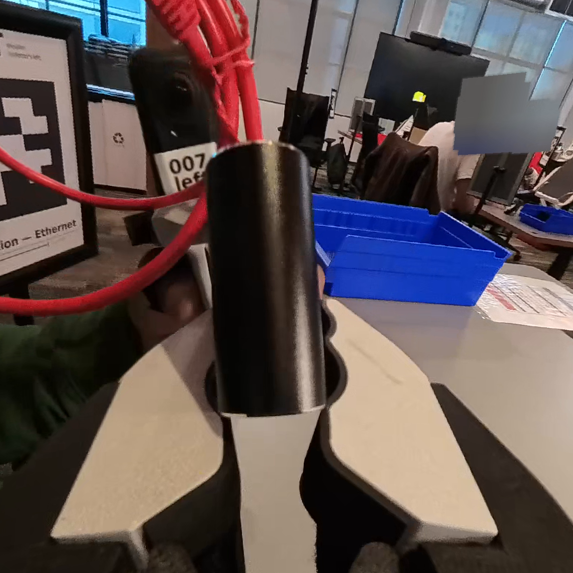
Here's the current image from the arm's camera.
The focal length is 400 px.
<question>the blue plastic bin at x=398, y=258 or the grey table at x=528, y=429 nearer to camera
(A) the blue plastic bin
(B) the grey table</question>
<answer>(B)</answer>
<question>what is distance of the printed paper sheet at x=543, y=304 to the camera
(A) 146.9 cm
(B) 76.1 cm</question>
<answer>(B)</answer>
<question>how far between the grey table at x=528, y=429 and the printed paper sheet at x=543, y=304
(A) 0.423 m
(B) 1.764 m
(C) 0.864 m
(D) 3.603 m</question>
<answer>(A)</answer>
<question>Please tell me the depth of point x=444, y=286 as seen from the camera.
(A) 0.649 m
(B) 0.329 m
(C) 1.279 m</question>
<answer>(A)</answer>
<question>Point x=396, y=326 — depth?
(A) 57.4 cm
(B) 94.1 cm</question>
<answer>(A)</answer>
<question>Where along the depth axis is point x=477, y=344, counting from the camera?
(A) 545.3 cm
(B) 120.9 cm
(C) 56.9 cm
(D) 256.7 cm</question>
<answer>(C)</answer>
